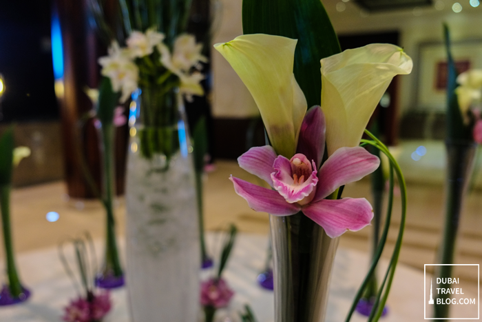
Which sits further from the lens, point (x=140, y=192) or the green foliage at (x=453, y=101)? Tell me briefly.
Probably point (x=140, y=192).

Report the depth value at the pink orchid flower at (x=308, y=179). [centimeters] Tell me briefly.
34.5 cm, roughly.

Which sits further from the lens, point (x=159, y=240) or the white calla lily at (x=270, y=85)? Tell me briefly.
Point (x=159, y=240) is farther.

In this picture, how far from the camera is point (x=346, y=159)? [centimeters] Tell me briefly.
Depth: 35.5 cm.

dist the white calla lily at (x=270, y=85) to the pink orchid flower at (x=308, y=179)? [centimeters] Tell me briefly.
I'd say 8.1 cm.

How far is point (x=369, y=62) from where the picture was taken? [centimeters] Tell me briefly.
I'd say 35.3 cm.

